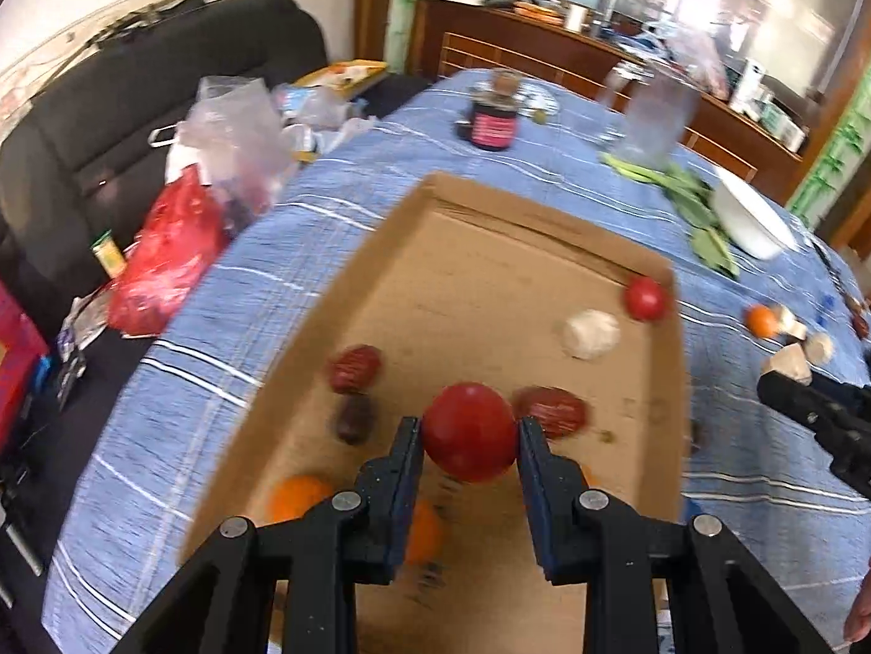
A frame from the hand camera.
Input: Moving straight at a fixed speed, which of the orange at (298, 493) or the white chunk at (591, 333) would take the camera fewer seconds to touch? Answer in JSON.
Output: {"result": "the orange"}
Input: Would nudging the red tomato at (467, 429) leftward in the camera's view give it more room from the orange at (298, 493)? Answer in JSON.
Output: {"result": "no"}
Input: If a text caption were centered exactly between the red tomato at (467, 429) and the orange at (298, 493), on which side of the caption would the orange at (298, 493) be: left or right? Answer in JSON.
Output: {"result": "left"}
